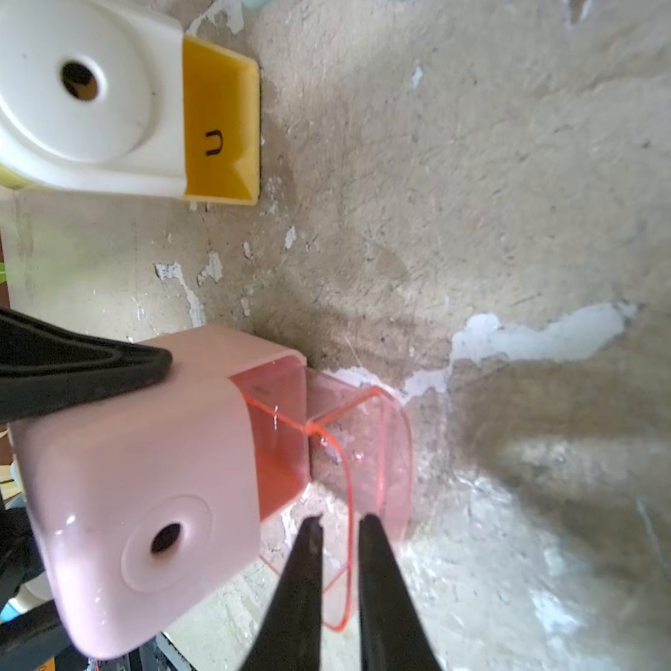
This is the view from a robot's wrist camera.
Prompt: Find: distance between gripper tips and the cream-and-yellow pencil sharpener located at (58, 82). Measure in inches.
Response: 4.7 inches

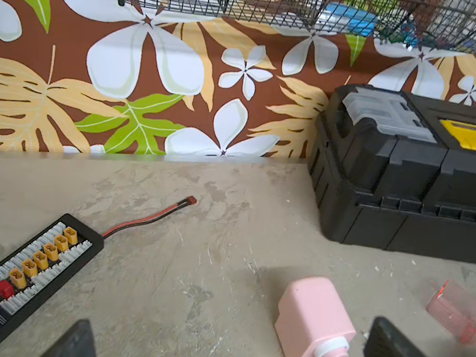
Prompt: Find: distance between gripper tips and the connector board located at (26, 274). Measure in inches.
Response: 14.6 inches

